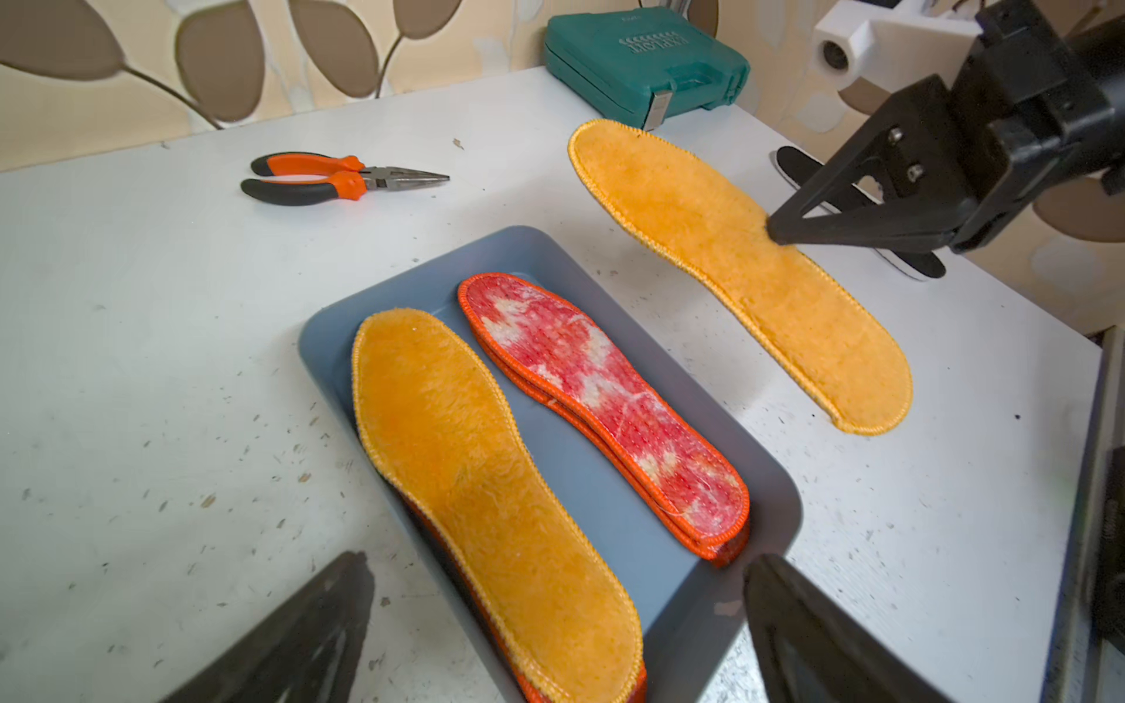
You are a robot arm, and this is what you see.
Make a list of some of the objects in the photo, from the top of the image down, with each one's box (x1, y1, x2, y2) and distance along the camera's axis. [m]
1. green plastic case: [544, 7, 749, 129]; 0.478 m
2. orange-black pliers: [241, 152, 449, 206]; 0.336 m
3. gray plastic tray: [299, 227, 802, 703]; 0.220 m
4. red insole: [459, 274, 749, 565]; 0.271 m

